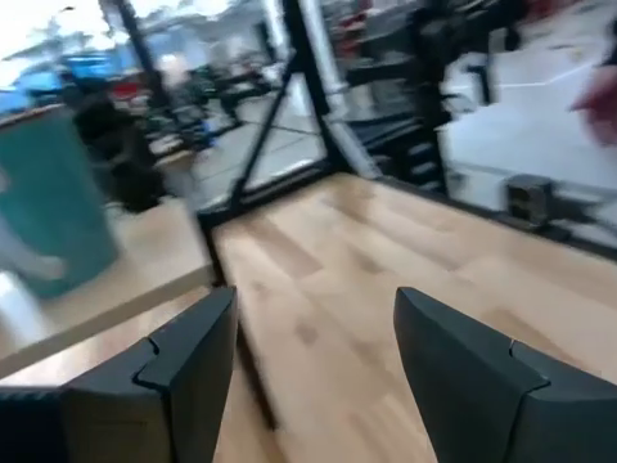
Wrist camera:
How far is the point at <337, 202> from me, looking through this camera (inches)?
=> 26.8in
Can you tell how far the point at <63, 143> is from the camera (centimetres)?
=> 27.2cm
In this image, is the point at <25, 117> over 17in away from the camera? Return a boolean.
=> False
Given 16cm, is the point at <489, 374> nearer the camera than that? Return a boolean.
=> True
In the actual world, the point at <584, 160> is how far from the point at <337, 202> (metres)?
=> 2.373m
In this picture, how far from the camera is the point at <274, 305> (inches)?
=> 18.2in
